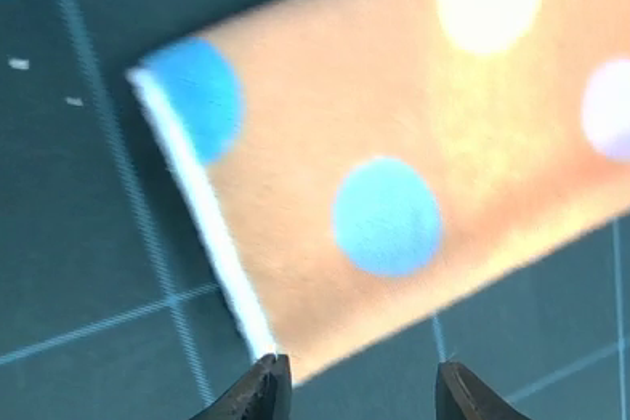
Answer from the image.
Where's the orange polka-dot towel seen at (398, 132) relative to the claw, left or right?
right
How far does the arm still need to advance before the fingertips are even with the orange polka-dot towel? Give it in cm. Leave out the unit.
11.0
